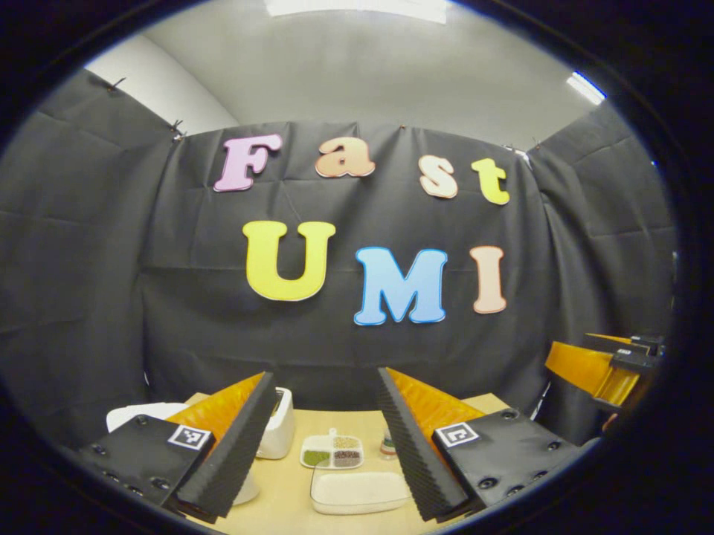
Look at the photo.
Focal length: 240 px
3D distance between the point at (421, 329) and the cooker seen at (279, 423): 64.9 cm
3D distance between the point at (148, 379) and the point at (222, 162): 128.9 cm
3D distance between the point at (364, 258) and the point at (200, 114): 218.0 cm
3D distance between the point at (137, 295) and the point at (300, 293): 76.8 cm
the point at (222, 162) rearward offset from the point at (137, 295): 18.6 cm
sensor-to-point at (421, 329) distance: 89.4 cm
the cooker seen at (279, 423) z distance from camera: 45.2 cm
